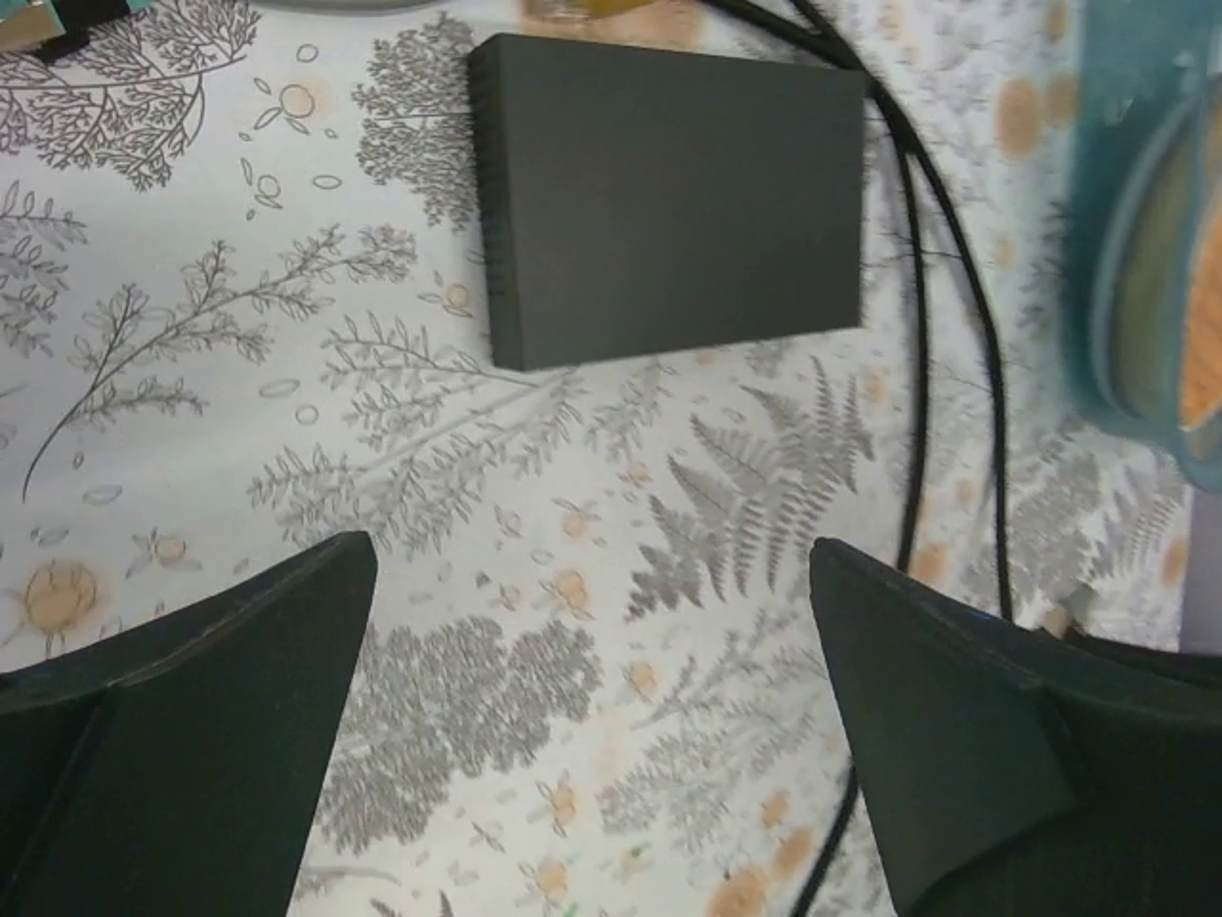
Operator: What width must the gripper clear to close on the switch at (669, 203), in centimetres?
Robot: Best guess: 9.8 cm.
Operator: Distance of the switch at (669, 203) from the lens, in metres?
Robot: Roughly 0.254 m from the viewpoint.
